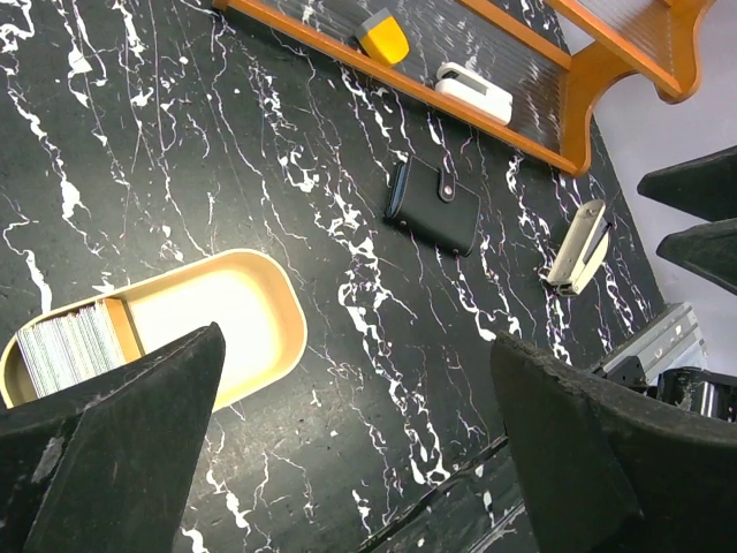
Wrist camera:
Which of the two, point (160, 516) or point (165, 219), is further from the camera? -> Point (165, 219).
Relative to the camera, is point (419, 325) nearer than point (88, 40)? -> No.
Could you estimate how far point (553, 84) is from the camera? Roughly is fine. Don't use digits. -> Sixty-five centimetres.
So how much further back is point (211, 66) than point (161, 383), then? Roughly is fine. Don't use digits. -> Twenty-nine centimetres.
